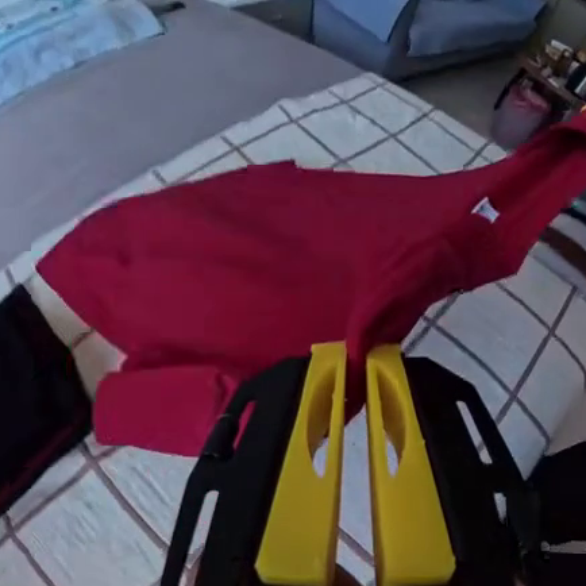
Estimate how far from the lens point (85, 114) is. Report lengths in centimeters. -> 115.7 centimeters
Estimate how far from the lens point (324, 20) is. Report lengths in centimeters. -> 236.8 centimeters
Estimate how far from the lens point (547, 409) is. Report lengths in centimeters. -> 66.5 centimeters
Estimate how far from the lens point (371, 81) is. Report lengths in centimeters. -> 129.9 centimeters
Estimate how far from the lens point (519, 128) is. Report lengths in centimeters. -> 240.8 centimeters
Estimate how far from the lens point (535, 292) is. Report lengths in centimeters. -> 81.8 centimeters
